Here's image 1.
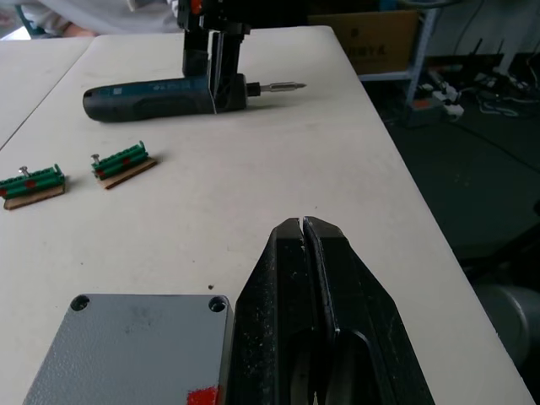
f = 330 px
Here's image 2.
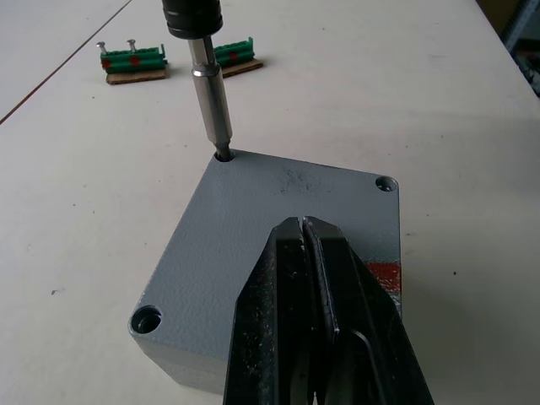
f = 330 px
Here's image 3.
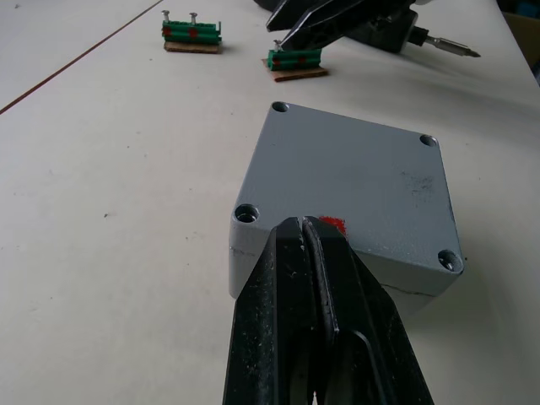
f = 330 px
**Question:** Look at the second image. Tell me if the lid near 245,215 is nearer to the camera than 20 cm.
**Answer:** yes

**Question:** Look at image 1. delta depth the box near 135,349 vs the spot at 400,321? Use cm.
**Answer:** Approximately 7.1 cm.

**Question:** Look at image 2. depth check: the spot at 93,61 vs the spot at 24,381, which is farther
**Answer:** The spot at 93,61 sits farther back.

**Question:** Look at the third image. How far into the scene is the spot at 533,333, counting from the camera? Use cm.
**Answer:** Around 15.1 cm.

